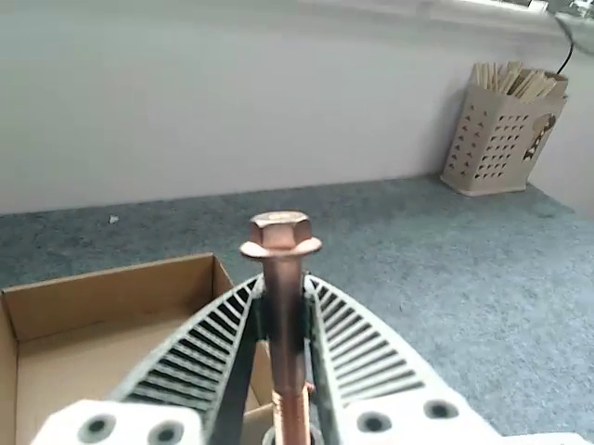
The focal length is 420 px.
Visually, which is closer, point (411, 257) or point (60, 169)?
point (60, 169)

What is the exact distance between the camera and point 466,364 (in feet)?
1.188

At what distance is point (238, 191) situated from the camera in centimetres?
54.7

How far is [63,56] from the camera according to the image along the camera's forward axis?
1.253 feet

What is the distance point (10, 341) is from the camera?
0.291 m

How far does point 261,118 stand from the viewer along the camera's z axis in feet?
1.649

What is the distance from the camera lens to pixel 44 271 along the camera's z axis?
1.246 ft

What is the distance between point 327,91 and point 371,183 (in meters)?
0.172

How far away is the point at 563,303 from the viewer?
0.457 meters

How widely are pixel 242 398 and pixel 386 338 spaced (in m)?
0.037

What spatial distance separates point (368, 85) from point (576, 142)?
0.508 meters

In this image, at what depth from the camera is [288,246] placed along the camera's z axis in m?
0.112

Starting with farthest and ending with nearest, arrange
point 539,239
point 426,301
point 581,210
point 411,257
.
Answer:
point 581,210
point 539,239
point 411,257
point 426,301

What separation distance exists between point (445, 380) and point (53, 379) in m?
0.297

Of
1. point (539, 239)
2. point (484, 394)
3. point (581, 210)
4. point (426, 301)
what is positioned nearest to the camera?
point (484, 394)

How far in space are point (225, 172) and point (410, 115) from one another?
0.280m

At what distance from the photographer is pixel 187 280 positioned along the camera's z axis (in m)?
0.363

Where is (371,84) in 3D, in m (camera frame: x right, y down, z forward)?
(0.097, -0.178, 0.543)

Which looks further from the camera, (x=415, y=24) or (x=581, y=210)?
(x=581, y=210)

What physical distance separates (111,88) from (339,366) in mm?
411

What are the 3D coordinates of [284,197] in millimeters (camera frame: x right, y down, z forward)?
(-17, -33, 557)

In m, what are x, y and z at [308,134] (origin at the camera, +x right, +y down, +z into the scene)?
(0.015, -0.114, 0.545)
